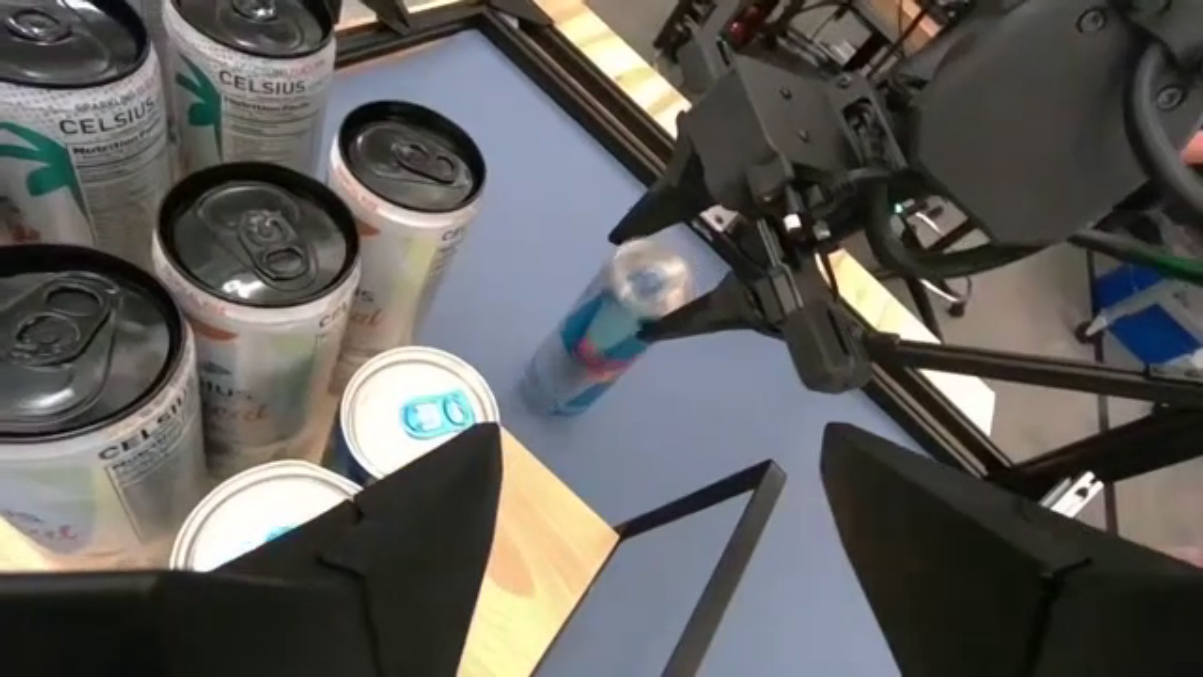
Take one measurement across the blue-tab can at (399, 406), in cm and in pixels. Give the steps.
Physical size ≈ 5.3 cm
Edges: (330, 440), (474, 370)
Size in pixels = √((474 - 330)² + (440 - 370)²) = 160 px
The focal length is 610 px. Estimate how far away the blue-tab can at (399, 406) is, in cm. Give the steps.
Distance from the camera = focal length × physical size / size in pixels = 610 × 5.3 / 160 = 20.2 cm
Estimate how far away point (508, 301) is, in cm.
48.7
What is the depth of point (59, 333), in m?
0.144
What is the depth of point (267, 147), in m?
0.247
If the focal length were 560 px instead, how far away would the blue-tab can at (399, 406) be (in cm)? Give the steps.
Distance from the camera = focal length × physical size / size in pixels = 560 × 5.3 / 160 = 18.6 cm
